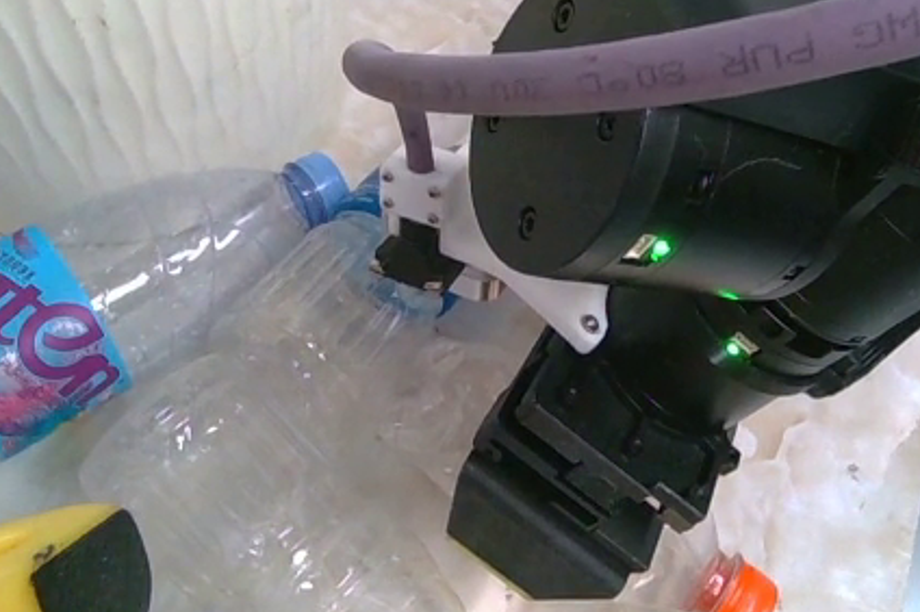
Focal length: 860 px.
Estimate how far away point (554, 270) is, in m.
0.148
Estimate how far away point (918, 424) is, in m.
0.391
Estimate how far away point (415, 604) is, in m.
0.309
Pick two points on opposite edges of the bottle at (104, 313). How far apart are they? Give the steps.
Real span ~ 6.8 cm
Edges: (54, 220), (141, 381)
Span in the image = sqrt((141 - 54)**2 + (381 - 220)**2) = 183 px
